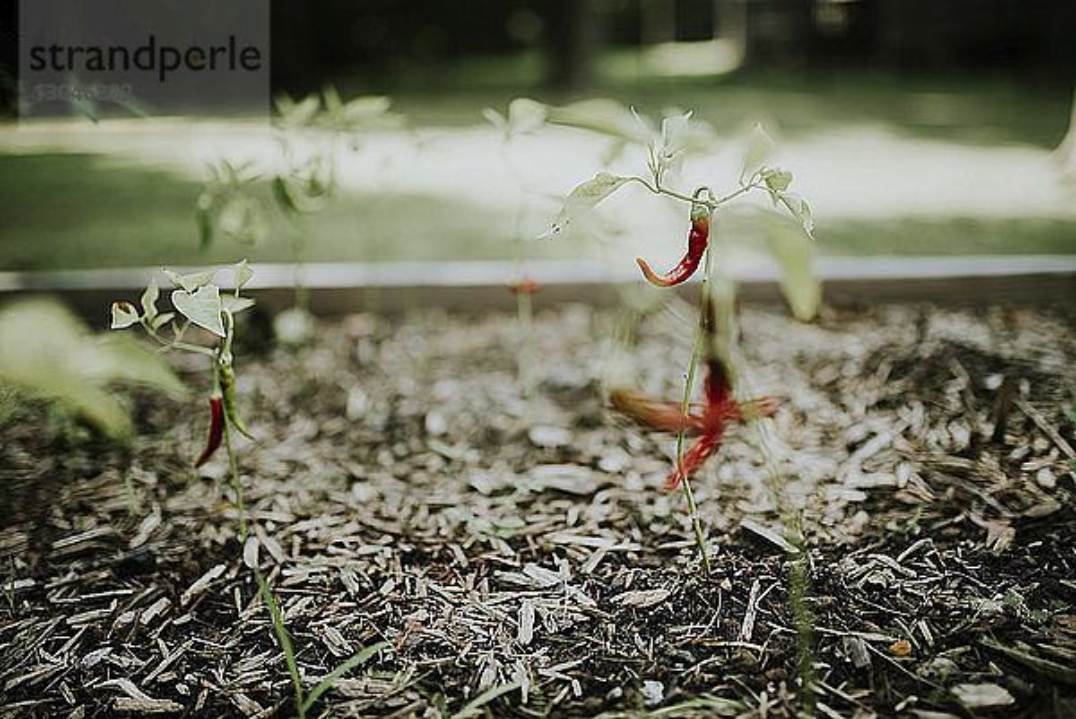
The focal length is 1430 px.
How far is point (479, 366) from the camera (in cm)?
87.0
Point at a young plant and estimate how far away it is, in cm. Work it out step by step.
Location: (712, 305)
Opposite edges: (664, 122), (809, 709)
Apparent size = sqrt((809 - 664)^2 + (709 - 122)^2) = 605 px
Real size ≈ 27.9 cm
Distance = focal length * real size / apparent size = 1430 * 27.9 / 605 = 65.9 cm
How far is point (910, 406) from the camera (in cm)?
77.7
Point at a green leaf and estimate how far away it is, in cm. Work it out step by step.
Location: (795, 269)
Opposite edges: (779, 221), (809, 320)
Apparent size = sqrt((809 - 779)^2 + (320 - 221)^2) = 103 px
Real size ≈ 5.3 cm
Distance = focal length * real size / apparent size = 1430 * 5.3 / 103 = 73.6 cm
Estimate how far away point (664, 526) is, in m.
0.672
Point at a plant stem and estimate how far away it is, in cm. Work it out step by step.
Location: (684, 427)
Opposite edges: (705, 571), (709, 248)
Apparent size = sqrt((709 - 705)^2 + (571 - 248)^2) = 323 px
Real size ≈ 13.4 cm
Distance = focal length * real size / apparent size = 1430 * 13.4 / 323 = 59.3 cm
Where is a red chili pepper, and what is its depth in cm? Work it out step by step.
Location: (696, 415)
Opposite edges: (666, 477), (728, 379)
Apparent size = sqrt((728 - 666)^2 + (477 - 379)^2) = 116 px
Real size ≈ 5.5 cm
Distance = focal length * real size / apparent size = 1430 * 5.5 / 116 = 67.8 cm
